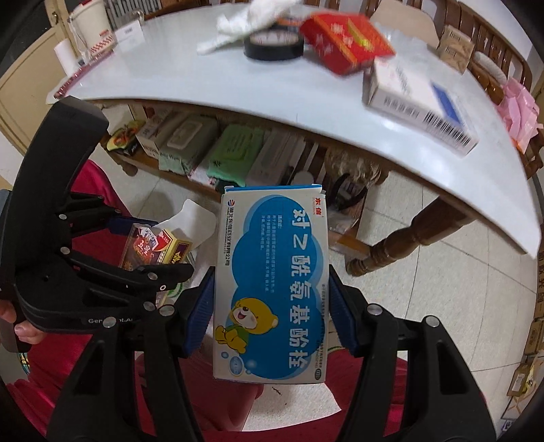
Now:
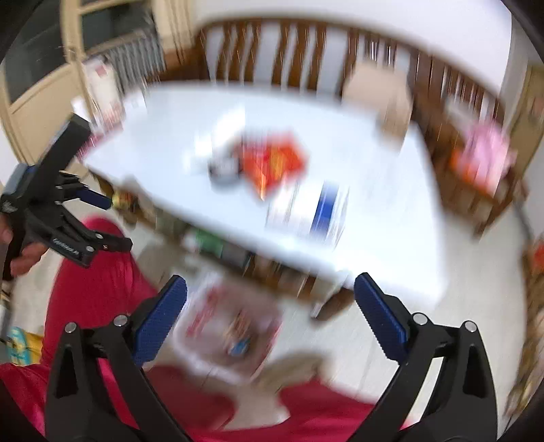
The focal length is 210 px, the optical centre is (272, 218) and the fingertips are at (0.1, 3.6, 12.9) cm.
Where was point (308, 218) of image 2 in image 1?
[435, 110]
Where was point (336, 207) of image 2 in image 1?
[460, 114]
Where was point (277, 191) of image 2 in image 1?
[373, 69]
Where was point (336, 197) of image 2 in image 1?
[453, 102]
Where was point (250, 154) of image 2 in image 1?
[321, 20]
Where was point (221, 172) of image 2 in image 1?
[267, 43]
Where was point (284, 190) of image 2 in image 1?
[383, 70]
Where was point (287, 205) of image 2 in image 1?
[398, 86]
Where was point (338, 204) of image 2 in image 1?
[460, 111]
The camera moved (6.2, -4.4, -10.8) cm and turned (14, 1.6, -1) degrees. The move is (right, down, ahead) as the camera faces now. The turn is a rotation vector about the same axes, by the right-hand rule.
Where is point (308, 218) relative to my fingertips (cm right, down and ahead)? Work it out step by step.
In image 1: (435, 110)
Lens distortion: too large to triangulate
Estimated depth ≈ 22.5 cm
Right of the camera = (x - centre x) · depth / focal length = (308 - 272) · 22.5 / 210 = 3.9 cm
Down from the camera = (y - centre y) · depth / focal length = (218 - 218) · 22.5 / 210 = 0.0 cm
Offset = (right, down, depth) - fingertips = (3.9, 0.0, 22.5) - (0.1, 3.6, 12.9) = (3.8, -3.6, 9.6) cm
Between the fingers? no
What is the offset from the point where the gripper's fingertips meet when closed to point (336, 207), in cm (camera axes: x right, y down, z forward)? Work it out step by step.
In image 1: (460, 114)
Lens distortion: too large to triangulate
Estimated depth ≈ 23.8 cm
Right of the camera ≈ 7.5 cm
Down from the camera ≈ -1.2 cm
Offset = (right, down, depth) - fingertips = (7.5, -1.2, 23.8) - (0.1, 3.6, 12.9) = (7.4, -4.8, 10.9) cm
Between the fingers? no
